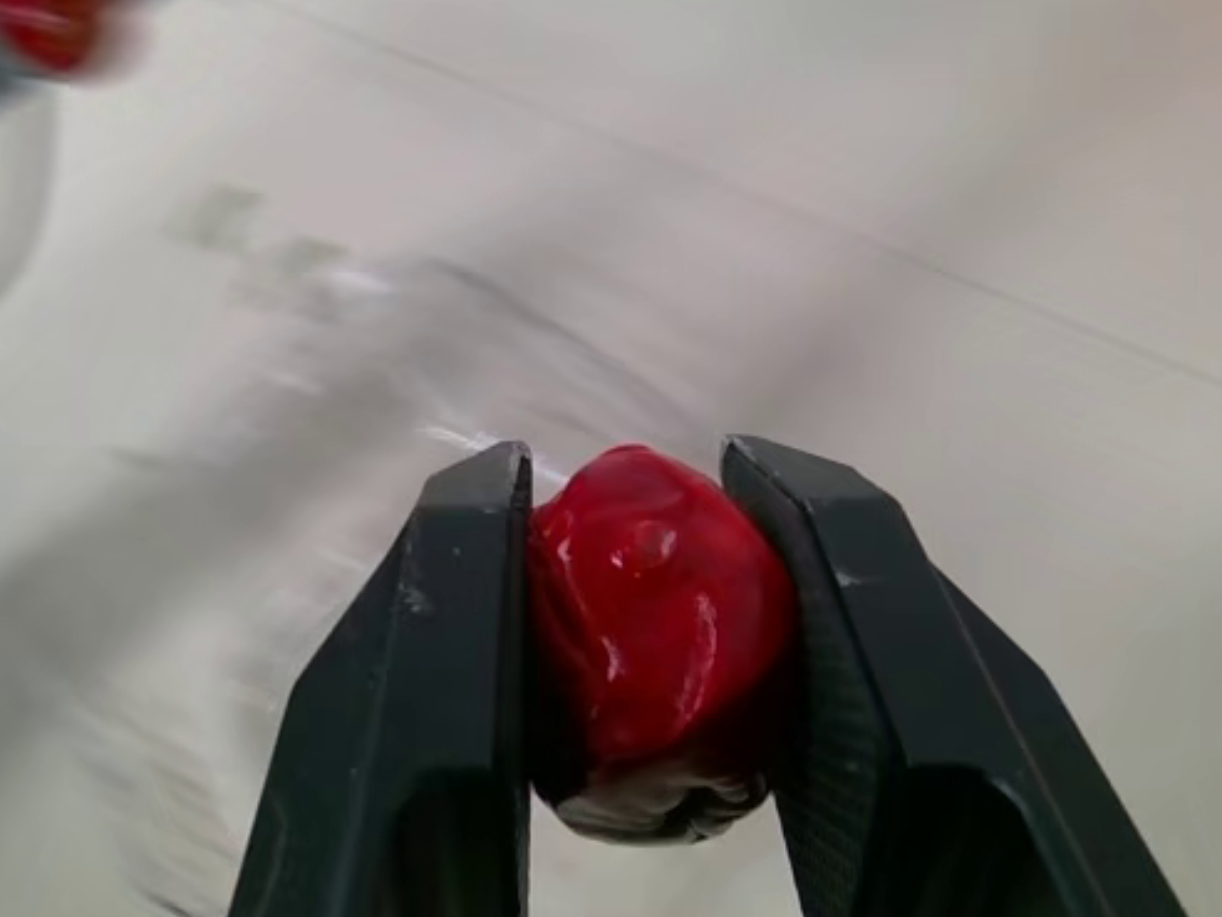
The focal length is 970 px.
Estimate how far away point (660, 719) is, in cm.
6.7
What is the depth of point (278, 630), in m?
0.32
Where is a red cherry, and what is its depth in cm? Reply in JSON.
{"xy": [663, 608], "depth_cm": 7.0}
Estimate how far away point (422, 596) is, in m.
0.07
